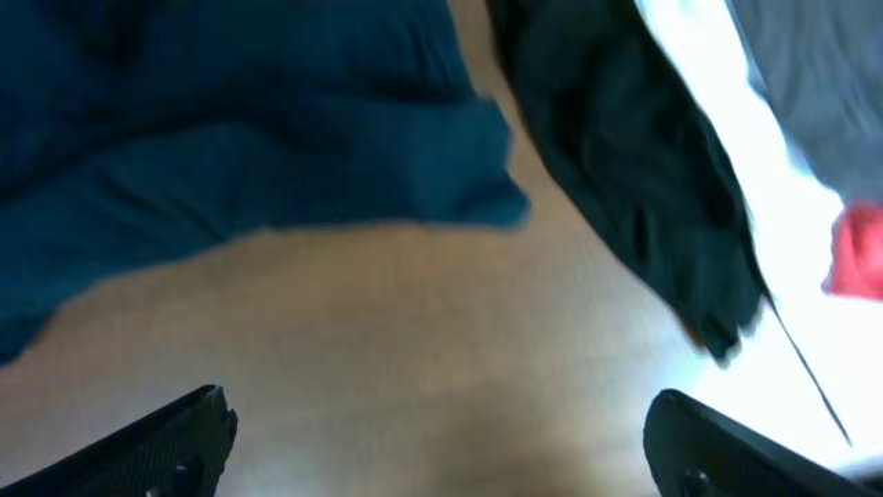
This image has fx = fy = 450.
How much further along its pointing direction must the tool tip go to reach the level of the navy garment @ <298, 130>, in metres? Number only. 0.239
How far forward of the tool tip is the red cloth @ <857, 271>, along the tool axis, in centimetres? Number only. 18.0
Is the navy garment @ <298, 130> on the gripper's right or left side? left
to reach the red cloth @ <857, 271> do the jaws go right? yes
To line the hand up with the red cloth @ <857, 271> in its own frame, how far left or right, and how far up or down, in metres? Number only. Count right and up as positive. (0.265, -0.060)
